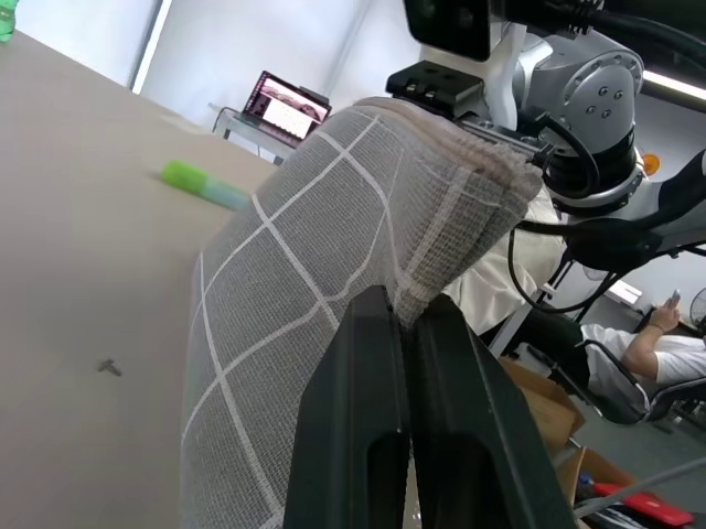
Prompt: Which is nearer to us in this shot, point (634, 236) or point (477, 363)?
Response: Of point (634, 236) and point (477, 363), the camera is closer to point (477, 363).

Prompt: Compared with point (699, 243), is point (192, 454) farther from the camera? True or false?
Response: False.

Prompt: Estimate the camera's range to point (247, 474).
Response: Point (247, 474) appears at a camera distance of 10.3 centimetres.

